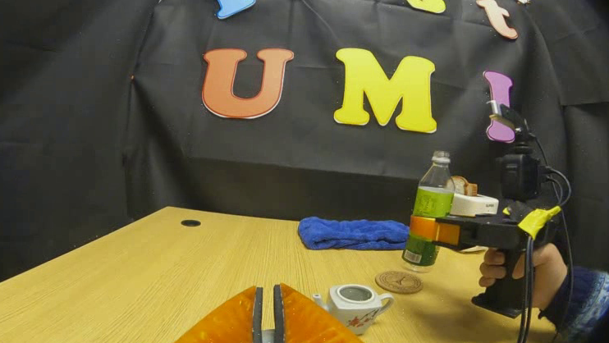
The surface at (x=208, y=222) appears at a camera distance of 66 cm.
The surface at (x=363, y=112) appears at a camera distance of 79 cm.
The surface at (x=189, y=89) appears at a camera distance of 79 cm.
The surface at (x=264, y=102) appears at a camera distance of 80 cm.
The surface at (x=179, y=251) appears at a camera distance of 44 cm.
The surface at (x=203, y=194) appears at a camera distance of 79 cm.
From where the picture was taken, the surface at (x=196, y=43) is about 80 cm away.
